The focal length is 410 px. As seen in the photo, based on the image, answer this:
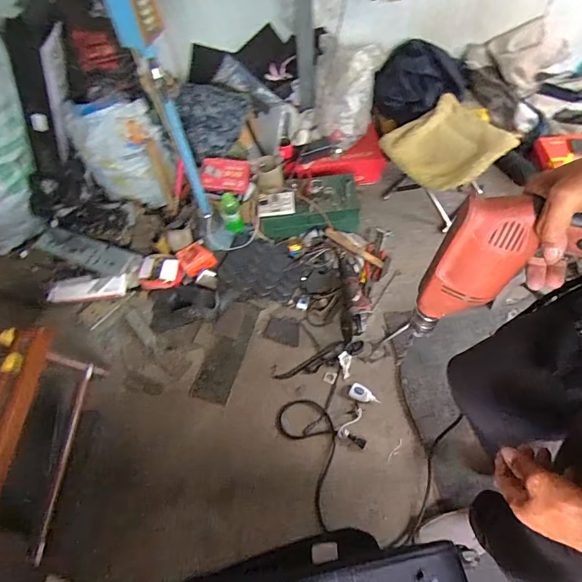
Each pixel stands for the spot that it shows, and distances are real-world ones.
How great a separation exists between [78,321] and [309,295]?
68.9 centimetres

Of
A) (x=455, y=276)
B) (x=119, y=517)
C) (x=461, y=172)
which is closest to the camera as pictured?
(x=455, y=276)

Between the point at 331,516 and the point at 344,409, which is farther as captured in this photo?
the point at 344,409

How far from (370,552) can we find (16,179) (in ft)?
3.982

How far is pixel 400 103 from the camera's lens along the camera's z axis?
4.618 feet

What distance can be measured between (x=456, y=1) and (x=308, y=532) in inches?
60.26

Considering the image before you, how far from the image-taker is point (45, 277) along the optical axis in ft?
3.984

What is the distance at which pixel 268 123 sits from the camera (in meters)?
1.389

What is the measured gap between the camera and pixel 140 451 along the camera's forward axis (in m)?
1.032

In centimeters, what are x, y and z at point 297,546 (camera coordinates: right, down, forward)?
(1.1, 42.5, 67.9)

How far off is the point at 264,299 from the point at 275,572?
767mm

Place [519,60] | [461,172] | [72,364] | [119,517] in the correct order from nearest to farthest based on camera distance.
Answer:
1. [119,517]
2. [72,364]
3. [461,172]
4. [519,60]

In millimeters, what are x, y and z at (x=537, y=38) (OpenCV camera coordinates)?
(792, -811, 1316)

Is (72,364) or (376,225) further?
(376,225)

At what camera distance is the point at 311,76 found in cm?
139.9

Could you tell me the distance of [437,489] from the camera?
99.9 cm

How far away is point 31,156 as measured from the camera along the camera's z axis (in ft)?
3.575

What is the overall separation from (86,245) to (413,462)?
1.074 meters

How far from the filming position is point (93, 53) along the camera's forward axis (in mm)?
1045

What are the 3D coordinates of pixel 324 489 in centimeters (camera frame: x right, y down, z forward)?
(8.5, 49.9, 102.8)

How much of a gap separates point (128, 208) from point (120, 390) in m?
0.561

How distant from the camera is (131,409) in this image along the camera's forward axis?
42.52 inches

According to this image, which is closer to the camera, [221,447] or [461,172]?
[221,447]
